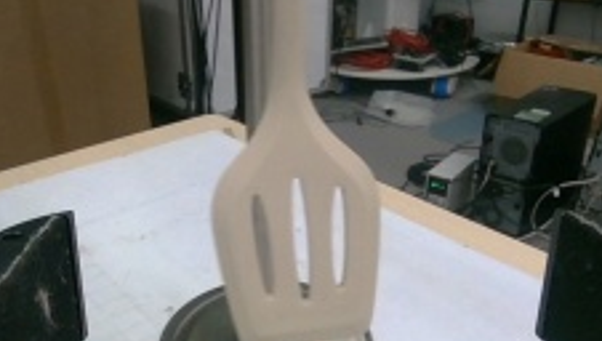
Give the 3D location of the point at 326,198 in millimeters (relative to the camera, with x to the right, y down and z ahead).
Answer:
(10, 13, 255)

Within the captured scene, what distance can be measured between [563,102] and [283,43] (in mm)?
1792

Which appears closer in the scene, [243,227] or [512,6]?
[243,227]

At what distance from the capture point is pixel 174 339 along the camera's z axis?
0.388 metres

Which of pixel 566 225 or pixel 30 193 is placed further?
pixel 30 193

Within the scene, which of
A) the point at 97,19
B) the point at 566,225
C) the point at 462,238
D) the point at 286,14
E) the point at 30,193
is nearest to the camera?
the point at 566,225

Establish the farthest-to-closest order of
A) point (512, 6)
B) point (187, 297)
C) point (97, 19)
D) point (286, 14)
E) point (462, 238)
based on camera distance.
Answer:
point (512, 6) → point (97, 19) → point (462, 238) → point (187, 297) → point (286, 14)

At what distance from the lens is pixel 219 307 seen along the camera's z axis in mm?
416

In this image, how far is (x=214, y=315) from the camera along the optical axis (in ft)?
1.338

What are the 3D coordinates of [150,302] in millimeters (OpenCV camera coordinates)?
(-118, 103, 435)

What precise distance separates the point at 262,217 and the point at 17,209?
42.8 cm

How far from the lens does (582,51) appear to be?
2.831m

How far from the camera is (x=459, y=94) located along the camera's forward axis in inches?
124.84

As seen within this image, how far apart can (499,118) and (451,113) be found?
117.3cm

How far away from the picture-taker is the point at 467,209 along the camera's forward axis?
1.908m

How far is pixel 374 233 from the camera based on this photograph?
10.15 inches

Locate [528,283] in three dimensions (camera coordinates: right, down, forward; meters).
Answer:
(0.177, 0.090, 0.464)

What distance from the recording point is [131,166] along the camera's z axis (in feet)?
2.225

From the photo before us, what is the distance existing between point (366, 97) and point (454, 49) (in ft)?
1.964

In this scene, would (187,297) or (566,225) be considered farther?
(187,297)

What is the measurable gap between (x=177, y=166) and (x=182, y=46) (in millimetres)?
1775

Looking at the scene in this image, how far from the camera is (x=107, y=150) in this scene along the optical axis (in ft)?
2.521

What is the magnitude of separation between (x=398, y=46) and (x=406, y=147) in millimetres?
889
